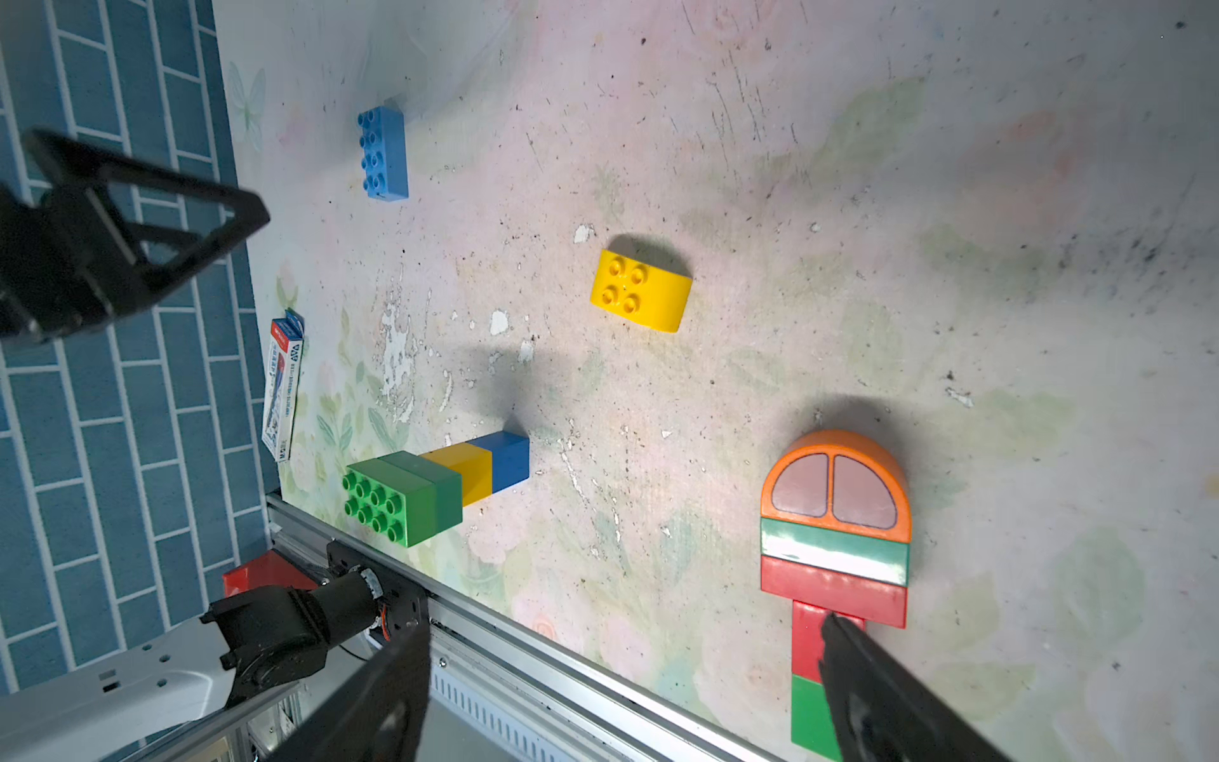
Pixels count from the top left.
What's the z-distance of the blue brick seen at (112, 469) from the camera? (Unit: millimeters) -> 536 mm.
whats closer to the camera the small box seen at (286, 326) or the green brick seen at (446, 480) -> The green brick.
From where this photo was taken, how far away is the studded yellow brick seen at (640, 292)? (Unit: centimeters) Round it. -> 25 cm.
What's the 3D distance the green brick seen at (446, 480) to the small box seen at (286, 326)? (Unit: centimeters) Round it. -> 44 cm.
